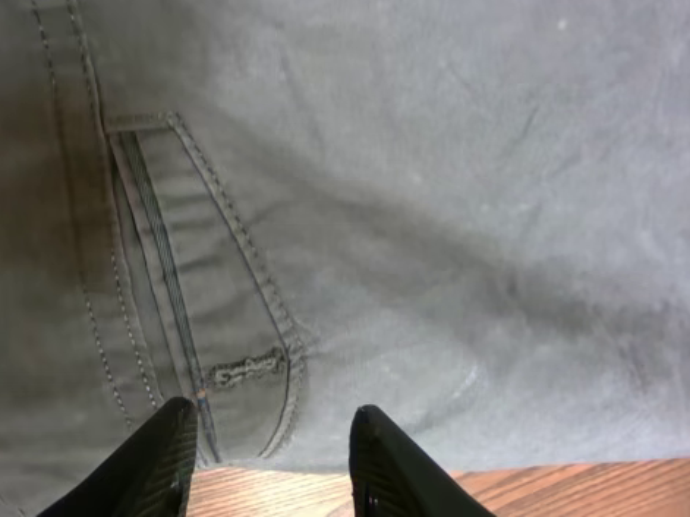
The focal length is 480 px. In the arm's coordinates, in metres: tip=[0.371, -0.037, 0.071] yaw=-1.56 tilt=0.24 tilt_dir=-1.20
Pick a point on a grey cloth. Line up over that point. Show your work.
Grey cloth: pixel (293, 204)
Spot straight below the gripper: (224, 267)
Offset right in the picture ≈ 0.025 m
Offset up in the picture ≈ 0.021 m
Picture right, in the arm's axes = (cos(yaw), sin(yaw)) = (cos(-1.56), sin(-1.56)) = (0.011, -1.000)
Picture up, in the arm's axes = (-sin(yaw), cos(yaw)) = (1.000, 0.011)
Move = offset right · picture right + offset up · picture up = 0.025 · (0.011, -1.000) + 0.021 · (1.000, 0.011) = (0.021, -0.025) m
New position = tip + move = (0.371, -0.037) + (0.021, -0.025) = (0.392, -0.062) m
Length of the move = √(0.021² + (-0.025)²) = 0.033 m
Lined up already (within 0.02 m)? 0.033 ≥ 0.02, so no
